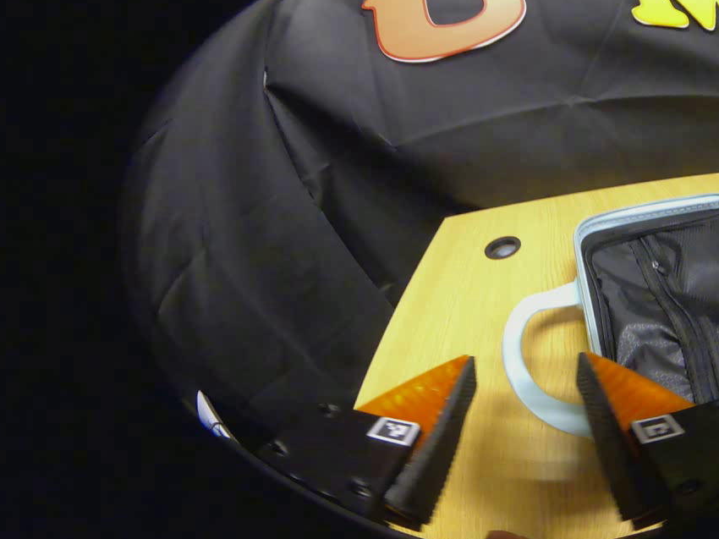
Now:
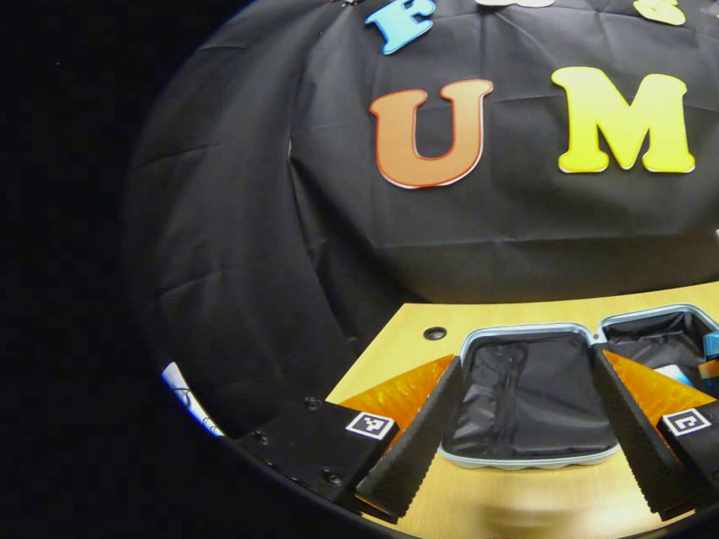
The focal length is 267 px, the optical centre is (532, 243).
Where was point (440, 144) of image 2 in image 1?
[465, 9]
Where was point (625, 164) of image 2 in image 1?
[707, 25]
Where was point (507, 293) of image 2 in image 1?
[590, 180]
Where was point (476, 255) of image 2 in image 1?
[543, 129]
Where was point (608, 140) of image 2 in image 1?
[680, 1]
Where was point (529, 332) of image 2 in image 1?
[668, 215]
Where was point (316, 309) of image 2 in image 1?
[329, 256]
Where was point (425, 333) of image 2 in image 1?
[488, 251]
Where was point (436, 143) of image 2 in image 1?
[460, 10]
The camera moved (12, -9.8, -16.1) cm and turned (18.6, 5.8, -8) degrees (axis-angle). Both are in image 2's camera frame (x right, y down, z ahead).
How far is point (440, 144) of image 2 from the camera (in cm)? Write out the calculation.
In image 1: (465, 9)
Lens distortion: too large to triangulate
Depth by eye ~ 53.2 cm
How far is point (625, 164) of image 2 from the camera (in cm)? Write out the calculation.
In image 1: (707, 25)
Lens distortion: too large to triangulate
Depth by eye ~ 54.3 cm
